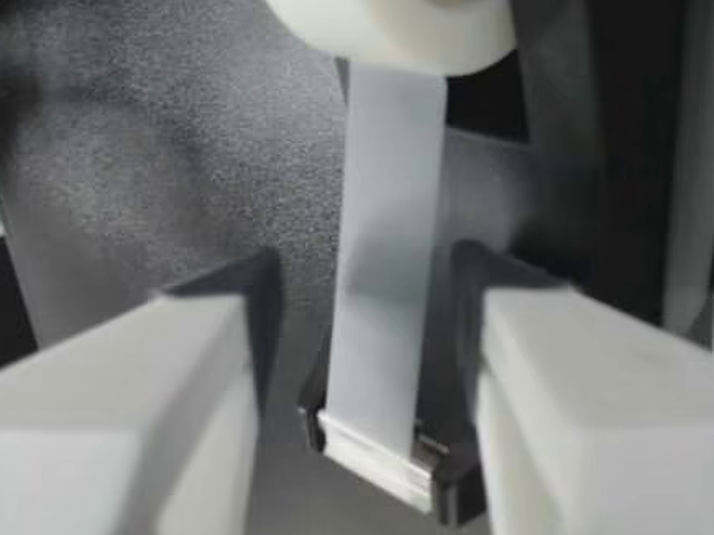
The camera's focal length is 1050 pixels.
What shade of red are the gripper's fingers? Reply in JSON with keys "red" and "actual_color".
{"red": false, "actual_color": "mostly white, with dark tips"}
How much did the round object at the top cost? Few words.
Can't tell from the photo
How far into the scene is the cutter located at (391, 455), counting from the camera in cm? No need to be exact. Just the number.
17
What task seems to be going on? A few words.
Getting tape from a dispenser
